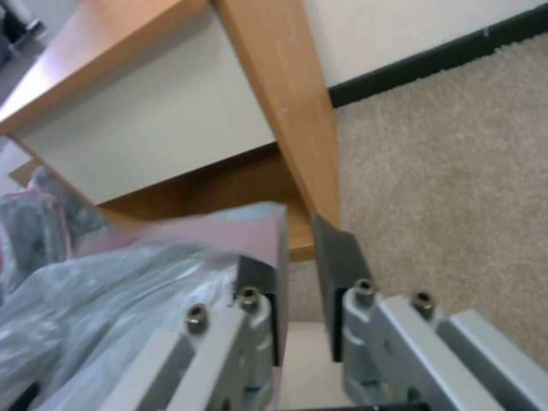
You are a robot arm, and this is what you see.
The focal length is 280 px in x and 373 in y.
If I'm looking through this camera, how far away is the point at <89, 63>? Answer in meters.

It's 0.293 m away.

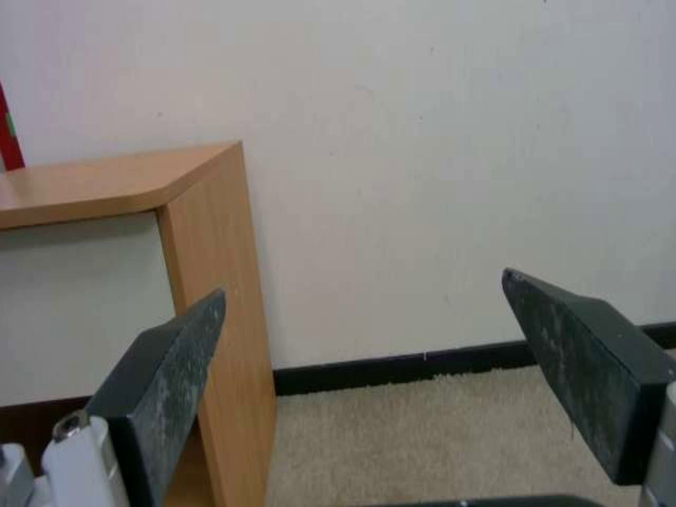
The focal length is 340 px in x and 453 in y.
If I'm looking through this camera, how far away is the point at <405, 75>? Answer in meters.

It's 0.629 m away.

